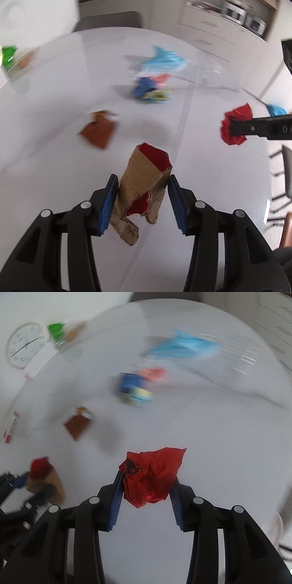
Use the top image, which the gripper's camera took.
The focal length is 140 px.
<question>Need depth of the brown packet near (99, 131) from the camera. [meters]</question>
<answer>0.226</answer>
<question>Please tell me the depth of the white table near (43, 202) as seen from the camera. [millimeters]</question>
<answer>162</answer>
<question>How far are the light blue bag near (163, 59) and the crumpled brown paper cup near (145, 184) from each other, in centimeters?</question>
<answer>32.7</answer>
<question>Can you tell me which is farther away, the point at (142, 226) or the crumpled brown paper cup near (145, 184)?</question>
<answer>point at (142, 226)</answer>
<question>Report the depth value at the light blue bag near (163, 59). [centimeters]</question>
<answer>30.2</answer>
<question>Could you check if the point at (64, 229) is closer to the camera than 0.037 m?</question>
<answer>Nope.</answer>
